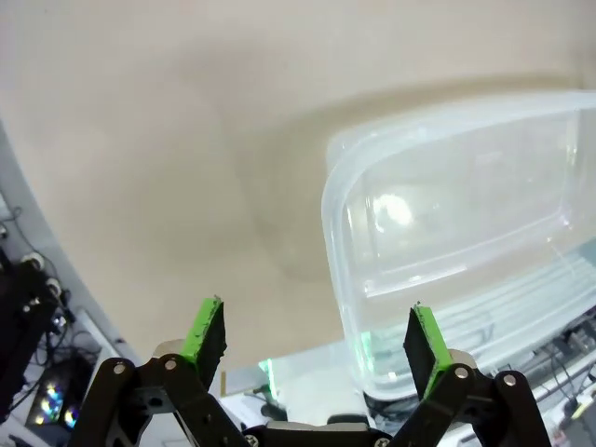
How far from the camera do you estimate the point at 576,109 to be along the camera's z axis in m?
0.244

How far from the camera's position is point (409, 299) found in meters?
0.328

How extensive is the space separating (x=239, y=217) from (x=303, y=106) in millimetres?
98

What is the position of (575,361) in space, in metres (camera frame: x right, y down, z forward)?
(0.761, 0.365, 0.642)

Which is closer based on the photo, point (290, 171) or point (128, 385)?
point (128, 385)

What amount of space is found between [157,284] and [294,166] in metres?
0.161

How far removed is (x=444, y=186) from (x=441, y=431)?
9.26 inches

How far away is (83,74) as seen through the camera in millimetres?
191

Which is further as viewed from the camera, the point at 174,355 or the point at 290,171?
the point at 290,171

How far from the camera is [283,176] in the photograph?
0.250 metres

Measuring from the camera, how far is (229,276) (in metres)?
0.287

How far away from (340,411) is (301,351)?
0.357 feet

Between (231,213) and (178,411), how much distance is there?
19.3 cm

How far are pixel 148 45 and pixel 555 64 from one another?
1.130ft

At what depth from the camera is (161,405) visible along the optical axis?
0.091 meters

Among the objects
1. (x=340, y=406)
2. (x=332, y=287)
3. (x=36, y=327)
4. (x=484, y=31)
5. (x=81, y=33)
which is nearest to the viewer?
(x=81, y=33)

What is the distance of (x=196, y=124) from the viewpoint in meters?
0.223

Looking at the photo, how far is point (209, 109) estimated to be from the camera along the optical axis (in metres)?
0.220

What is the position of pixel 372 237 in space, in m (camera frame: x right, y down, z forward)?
(0.065, 0.007, 0.286)

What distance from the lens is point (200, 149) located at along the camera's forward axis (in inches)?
9.16

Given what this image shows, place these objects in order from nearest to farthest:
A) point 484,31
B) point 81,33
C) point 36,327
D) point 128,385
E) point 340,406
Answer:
1. point 128,385
2. point 81,33
3. point 484,31
4. point 340,406
5. point 36,327

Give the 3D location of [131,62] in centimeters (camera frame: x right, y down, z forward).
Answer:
(-11.5, -11.5, 19.5)

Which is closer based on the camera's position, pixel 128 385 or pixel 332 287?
pixel 128 385
